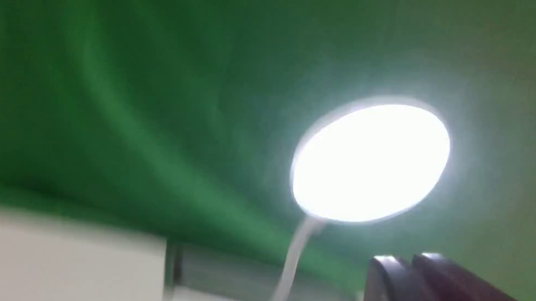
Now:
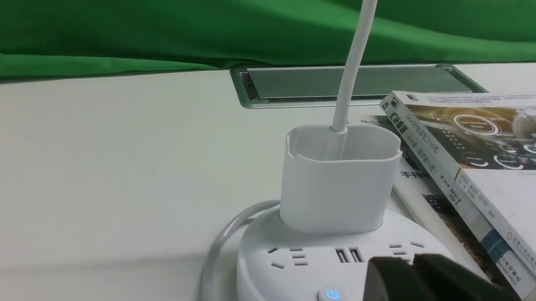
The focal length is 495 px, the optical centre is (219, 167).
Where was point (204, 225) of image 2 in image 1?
out of view
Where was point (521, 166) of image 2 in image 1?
out of view
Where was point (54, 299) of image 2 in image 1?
out of view
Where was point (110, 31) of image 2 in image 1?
[73, 182]
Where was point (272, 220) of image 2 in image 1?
out of view
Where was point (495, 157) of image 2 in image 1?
out of view
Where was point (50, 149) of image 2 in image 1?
out of view
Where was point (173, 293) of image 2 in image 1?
out of view
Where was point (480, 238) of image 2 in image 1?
out of view
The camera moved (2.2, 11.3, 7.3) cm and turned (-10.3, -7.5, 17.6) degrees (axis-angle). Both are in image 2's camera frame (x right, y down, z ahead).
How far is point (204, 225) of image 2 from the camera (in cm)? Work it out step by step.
Same point in image 1: out of view, so can't triangulate
Estimated depth ≈ 37.6 cm
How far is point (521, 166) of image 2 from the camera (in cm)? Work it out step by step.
Same point in image 1: out of view, so can't triangulate
Estimated depth ≈ 38.1 cm
